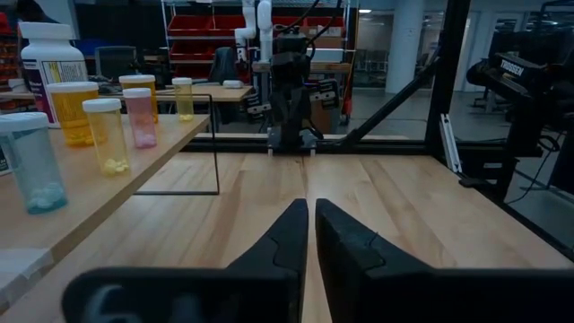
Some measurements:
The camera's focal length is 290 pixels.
The depth of the pink vial located at (140, 117) is 30.6cm.
Based on the photo, the length of the yellow vial located at (107, 134) is estimated at 6.5cm.
Along the camera's viewing axis, the teal vial located at (31, 161) is 18.2cm out.
